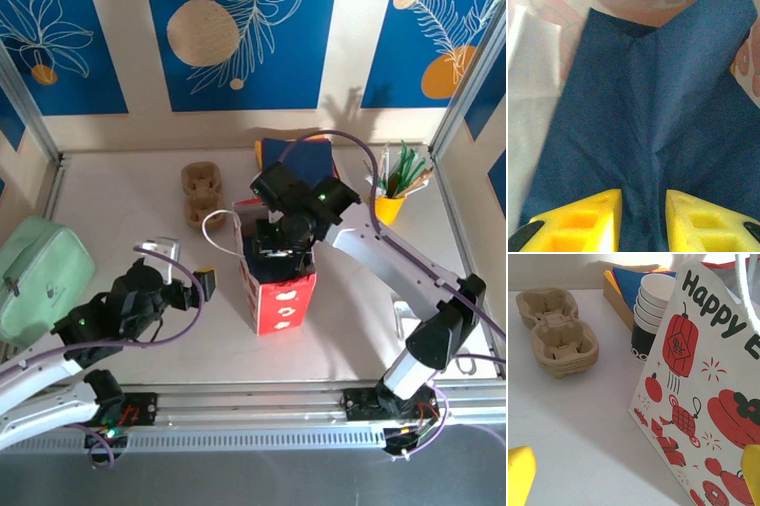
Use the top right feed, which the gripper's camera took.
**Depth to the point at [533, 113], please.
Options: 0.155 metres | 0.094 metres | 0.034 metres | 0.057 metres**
0.094 metres

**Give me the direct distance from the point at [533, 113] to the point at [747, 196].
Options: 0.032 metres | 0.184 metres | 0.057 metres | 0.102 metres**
0.102 metres

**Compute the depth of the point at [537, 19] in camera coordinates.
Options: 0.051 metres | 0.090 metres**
0.090 metres

